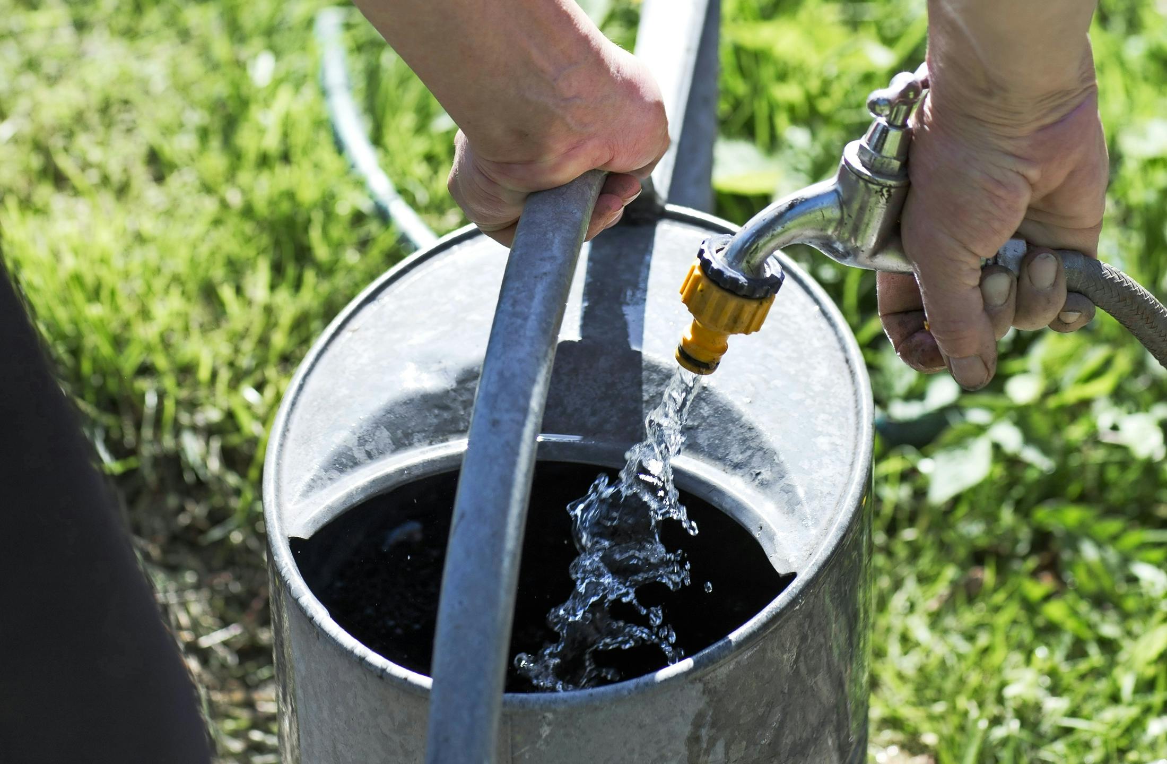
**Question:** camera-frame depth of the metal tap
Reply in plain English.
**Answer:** It's 663mm away.

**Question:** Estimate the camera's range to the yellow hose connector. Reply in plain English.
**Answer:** I'd estimate 648mm.

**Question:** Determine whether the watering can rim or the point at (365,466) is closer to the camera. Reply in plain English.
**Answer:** I'd say the watering can rim.

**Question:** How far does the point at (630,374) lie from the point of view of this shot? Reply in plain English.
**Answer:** Around 734mm.

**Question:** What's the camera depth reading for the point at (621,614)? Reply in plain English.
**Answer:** 786mm or so.

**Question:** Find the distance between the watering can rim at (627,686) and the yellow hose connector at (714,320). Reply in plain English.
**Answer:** roughly 131mm

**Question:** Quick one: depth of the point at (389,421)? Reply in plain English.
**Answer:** Close to 723mm.

